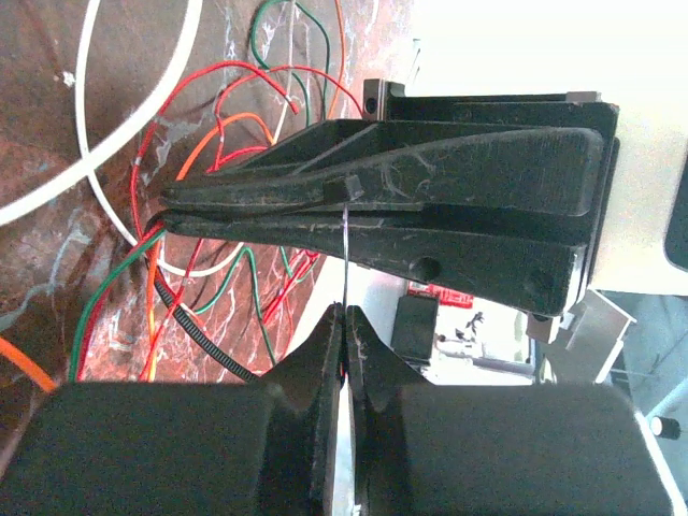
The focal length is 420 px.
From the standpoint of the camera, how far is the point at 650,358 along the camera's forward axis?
11.077 ft

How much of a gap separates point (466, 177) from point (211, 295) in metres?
0.119

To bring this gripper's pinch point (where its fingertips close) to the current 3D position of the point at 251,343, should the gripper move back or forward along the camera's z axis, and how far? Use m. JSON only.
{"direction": "forward", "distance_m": 0.077}

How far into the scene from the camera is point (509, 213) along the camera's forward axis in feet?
0.405

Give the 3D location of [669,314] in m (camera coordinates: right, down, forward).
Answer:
(2.524, 0.427, 3.241)

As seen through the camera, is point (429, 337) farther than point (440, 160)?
Yes

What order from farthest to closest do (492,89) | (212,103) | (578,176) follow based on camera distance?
1. (492,89)
2. (212,103)
3. (578,176)

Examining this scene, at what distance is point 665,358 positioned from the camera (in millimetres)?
3206

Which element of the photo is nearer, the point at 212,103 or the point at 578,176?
the point at 578,176

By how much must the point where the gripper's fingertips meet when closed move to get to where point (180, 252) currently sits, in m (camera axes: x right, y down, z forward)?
(-0.056, -0.021, 0.007)

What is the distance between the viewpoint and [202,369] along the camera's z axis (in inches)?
7.18

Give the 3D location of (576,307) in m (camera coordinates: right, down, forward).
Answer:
(0.460, 0.096, 0.830)

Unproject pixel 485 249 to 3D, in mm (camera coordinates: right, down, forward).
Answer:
(41, -3, 122)

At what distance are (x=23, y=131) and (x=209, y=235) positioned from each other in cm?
4.9

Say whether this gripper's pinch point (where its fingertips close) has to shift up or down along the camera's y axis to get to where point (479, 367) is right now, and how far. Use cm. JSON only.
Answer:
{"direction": "down", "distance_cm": 76.4}

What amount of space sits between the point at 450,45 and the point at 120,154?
635 mm

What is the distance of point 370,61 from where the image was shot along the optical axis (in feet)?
1.263

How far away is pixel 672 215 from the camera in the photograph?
0.117 meters

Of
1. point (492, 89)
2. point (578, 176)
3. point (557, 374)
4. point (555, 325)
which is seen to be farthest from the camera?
point (557, 374)

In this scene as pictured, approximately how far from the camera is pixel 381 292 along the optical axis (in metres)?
0.594

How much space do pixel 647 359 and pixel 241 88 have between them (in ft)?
13.798

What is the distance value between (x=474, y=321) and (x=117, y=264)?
3246mm

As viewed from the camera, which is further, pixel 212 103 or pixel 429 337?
pixel 429 337

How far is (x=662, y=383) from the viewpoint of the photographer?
10.536 feet

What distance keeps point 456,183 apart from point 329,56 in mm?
192

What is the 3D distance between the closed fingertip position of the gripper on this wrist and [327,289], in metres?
0.199

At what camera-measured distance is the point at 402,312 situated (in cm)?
79.9
